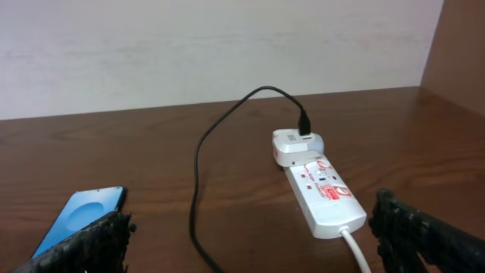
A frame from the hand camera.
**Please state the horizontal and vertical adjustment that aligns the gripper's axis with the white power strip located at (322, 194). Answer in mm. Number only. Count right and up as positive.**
99, -118

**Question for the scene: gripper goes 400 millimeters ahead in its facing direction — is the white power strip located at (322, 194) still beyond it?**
no

